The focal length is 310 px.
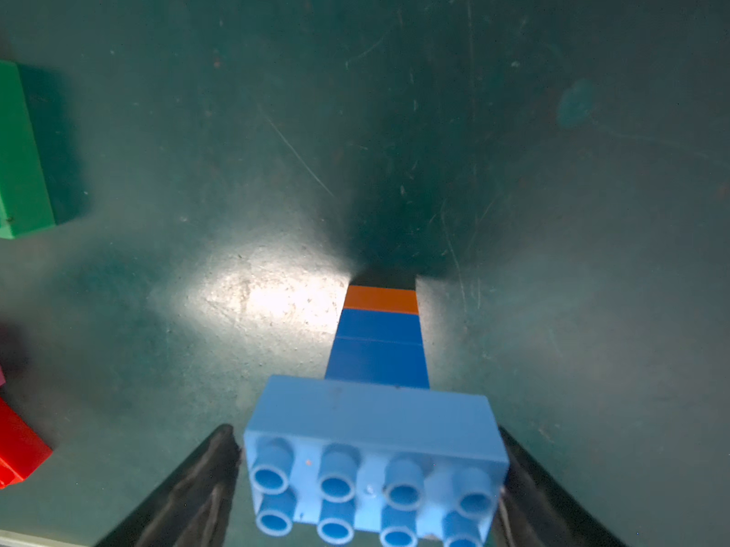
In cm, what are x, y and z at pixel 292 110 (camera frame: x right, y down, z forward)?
(-2.9, -6.0, 11.9)

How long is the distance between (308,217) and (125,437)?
0.195m

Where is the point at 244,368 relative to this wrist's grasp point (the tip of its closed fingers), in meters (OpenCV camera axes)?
(-0.064, 0.001, 0.074)

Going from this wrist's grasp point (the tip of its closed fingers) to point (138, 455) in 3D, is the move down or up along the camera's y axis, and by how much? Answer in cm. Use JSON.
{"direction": "down", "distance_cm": 6.7}

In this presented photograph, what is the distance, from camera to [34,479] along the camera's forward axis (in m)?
0.223

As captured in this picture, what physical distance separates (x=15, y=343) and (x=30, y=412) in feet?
0.177

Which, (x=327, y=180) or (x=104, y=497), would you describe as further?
(x=104, y=497)

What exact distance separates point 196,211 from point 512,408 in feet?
0.598

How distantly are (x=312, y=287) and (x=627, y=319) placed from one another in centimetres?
14.3

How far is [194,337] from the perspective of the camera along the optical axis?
0.537 feet

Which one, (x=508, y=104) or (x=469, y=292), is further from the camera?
(x=469, y=292)

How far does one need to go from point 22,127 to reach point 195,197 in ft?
0.239

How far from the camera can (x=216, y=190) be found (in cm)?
13.3

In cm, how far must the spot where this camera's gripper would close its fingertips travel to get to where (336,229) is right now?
7.9

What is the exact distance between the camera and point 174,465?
20.5 centimetres

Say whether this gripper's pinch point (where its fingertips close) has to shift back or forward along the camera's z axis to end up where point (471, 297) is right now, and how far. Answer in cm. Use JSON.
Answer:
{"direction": "forward", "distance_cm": 4.8}

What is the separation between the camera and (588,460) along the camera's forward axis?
0.176 m

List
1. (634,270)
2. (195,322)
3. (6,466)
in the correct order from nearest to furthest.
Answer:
(634,270) → (195,322) → (6,466)

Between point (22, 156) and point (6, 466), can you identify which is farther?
point (6, 466)

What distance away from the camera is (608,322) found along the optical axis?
0.473 ft

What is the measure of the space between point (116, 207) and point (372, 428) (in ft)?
0.492

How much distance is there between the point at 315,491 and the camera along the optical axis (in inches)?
3.05

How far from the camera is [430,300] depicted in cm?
14.6

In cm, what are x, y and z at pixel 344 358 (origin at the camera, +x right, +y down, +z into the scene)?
(-0.7, 2.7, 10.3)

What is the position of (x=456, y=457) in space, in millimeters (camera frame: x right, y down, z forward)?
(21, 40, 73)

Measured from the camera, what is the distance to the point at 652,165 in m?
0.119

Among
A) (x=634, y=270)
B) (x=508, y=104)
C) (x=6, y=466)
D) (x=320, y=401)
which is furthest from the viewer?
(x=6, y=466)
